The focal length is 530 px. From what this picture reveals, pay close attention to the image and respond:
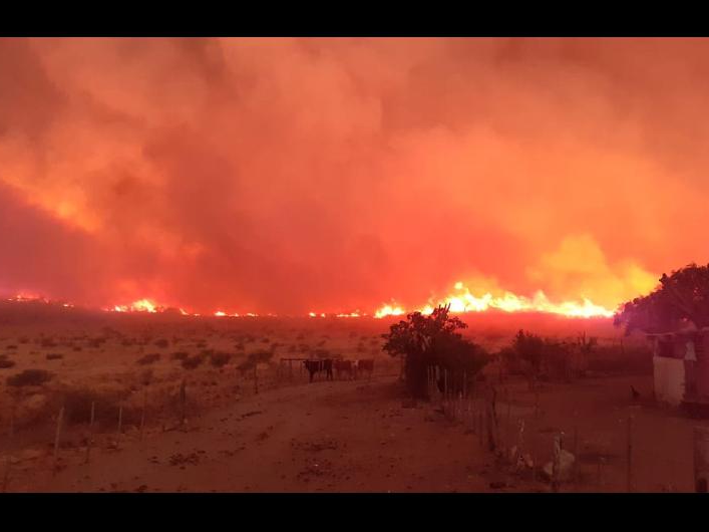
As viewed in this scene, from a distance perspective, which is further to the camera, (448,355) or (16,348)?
(16,348)

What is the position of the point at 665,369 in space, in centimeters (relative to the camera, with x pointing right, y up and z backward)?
(1315, -440, -2209)

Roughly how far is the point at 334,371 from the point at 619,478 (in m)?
24.2

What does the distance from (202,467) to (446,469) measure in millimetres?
5911

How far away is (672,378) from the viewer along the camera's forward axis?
70.3 ft

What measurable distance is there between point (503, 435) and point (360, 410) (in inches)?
255

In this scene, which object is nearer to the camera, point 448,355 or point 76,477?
point 76,477

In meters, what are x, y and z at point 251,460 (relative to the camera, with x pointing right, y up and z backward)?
(-2.63, -4.97, -13.70)

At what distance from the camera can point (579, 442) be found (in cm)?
1485

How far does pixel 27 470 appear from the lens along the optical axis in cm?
1271

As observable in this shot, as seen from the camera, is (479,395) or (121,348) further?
(121,348)

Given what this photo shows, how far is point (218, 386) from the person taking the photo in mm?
27259

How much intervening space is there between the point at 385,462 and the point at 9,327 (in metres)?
77.0

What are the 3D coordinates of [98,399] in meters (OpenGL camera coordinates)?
(-8.95, -4.66, -18.96)

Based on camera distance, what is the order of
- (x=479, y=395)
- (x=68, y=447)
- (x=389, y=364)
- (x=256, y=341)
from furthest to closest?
(x=256, y=341)
(x=389, y=364)
(x=479, y=395)
(x=68, y=447)

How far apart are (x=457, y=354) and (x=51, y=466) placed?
1793 centimetres

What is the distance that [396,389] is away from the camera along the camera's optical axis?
2604cm

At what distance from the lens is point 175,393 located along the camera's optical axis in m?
22.7

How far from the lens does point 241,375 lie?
105 feet

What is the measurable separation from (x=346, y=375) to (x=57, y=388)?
16.0 meters

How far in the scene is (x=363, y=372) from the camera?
35.1m

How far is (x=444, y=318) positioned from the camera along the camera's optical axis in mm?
26908

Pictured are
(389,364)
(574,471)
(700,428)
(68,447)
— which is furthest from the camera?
(389,364)
